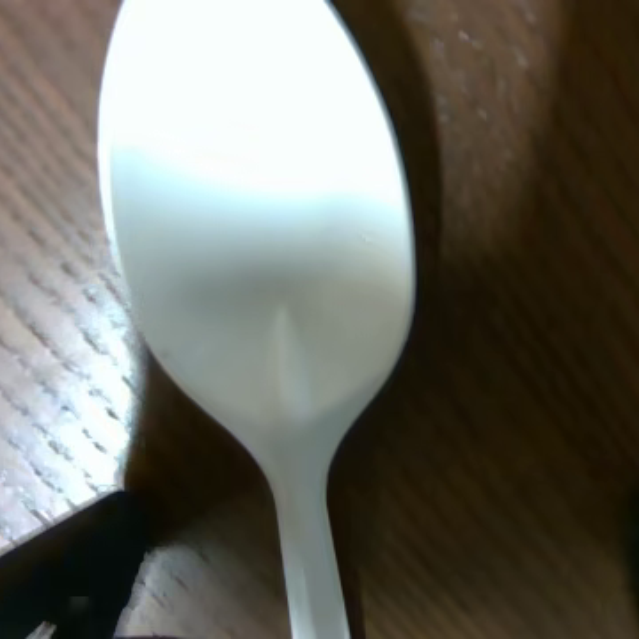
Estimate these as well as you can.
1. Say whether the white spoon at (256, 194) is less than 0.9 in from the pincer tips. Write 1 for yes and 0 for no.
0
